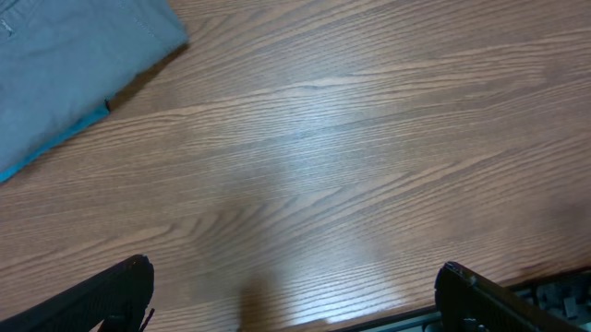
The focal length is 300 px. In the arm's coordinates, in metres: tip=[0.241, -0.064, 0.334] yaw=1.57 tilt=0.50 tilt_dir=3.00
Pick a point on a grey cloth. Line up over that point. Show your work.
Grey cloth: pixel (78, 44)
Going straight down, the gripper lands at: (277, 197)
Gap right in the image ≈ -0.238 m
Gap up in the image ≈ 0.184 m
Image right, in the arm's axes = (cos(yaw), sin(yaw)) = (cos(1.57), sin(1.57)) = (0.001, 1.000)
Image up, in the arm's axes = (-sin(yaw), cos(yaw)) = (-1.000, 0.001)
Move = gap right * image right + gap up * image up = -0.238 * (0.001, 1.000) + 0.184 * (-1.000, 0.001) = (-0.184, -0.238) m
Target = tip + move = (0.241, -0.064) + (-0.184, -0.238) = (0.057, -0.302) m
Length of the move = sqrt((-0.184)^2 + (-0.238)^2) = 0.301 m
Lined up already (within 0.02 m)? 0.301 >= 0.02, so no
